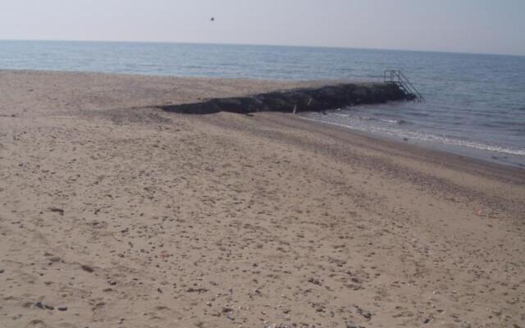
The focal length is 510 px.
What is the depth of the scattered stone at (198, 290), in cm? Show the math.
Edges: (186, 289), (208, 290)
Real span ≈ 24.2 cm
Apparent span = √((208 − 186)² + (290 − 289)²) = 22 px
Distance from the camera = focal length × real span / apparent span = 510 × 24.2 / 22 = 561.0 cm
